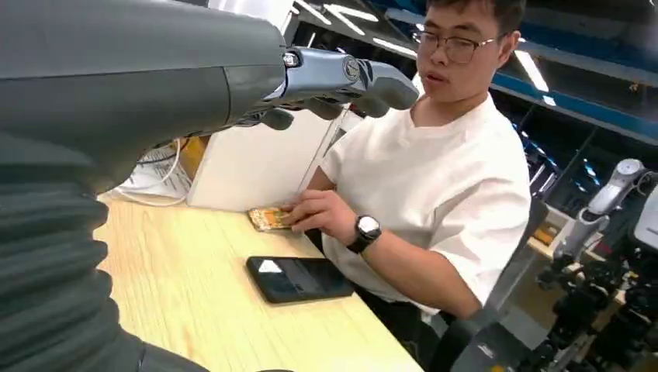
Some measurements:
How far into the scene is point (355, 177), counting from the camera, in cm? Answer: 72.2 centimetres.
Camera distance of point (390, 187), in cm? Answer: 66.6 centimetres.
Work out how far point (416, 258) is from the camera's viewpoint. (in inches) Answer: 21.7 inches.
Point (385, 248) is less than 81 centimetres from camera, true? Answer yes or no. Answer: Yes.
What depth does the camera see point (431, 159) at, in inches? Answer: 24.9 inches.
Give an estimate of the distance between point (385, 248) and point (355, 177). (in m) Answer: 0.211 metres.
